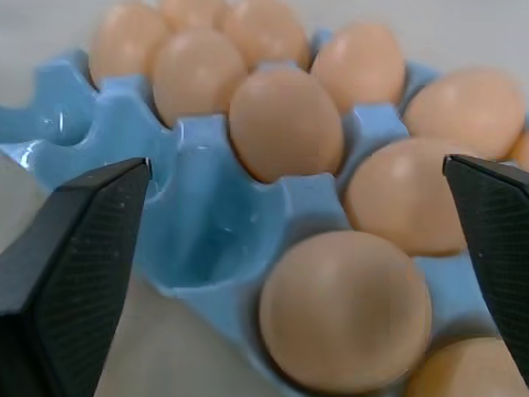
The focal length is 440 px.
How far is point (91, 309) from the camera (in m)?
0.070
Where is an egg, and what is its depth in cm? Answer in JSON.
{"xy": [344, 311], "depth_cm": 10.3}
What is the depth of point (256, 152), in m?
0.153
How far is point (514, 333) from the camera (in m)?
0.076
